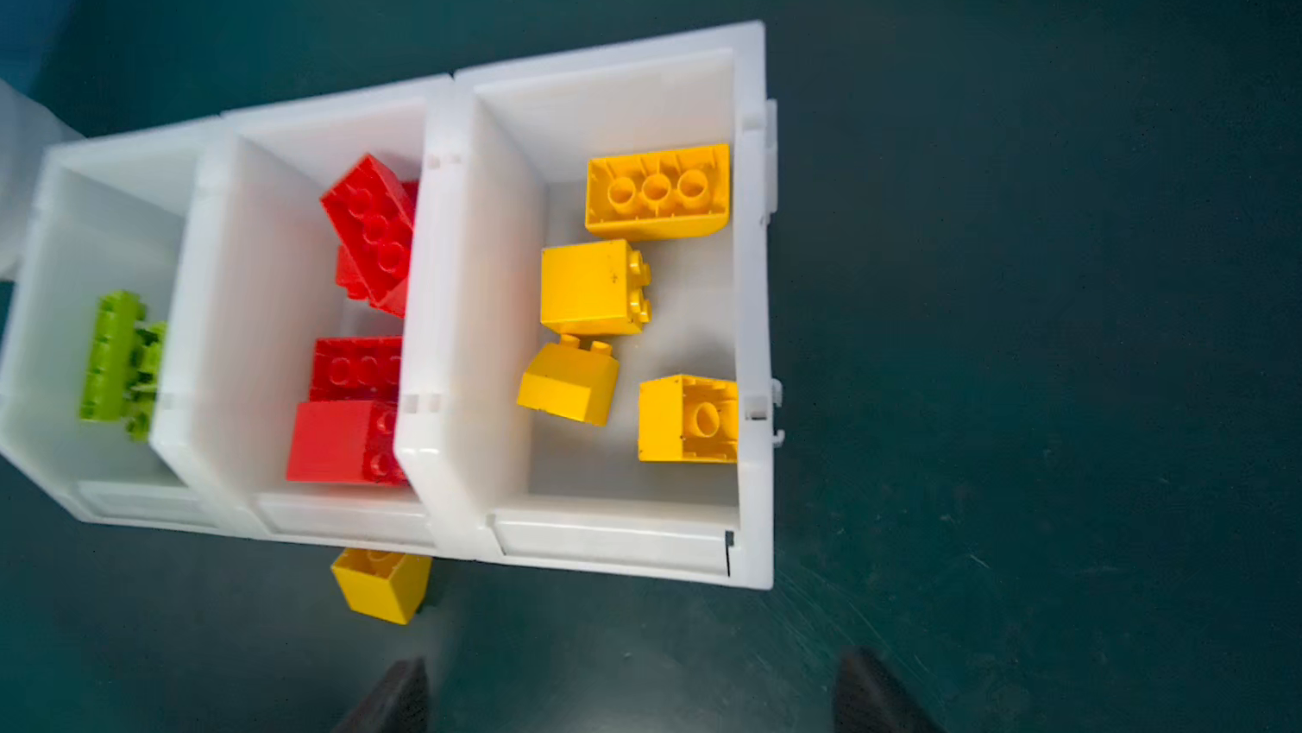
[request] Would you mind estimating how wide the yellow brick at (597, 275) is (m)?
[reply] ~0.043 m
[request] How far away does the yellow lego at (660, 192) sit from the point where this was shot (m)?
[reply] ~0.248 m
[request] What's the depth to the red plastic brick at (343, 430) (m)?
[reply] ~0.236 m
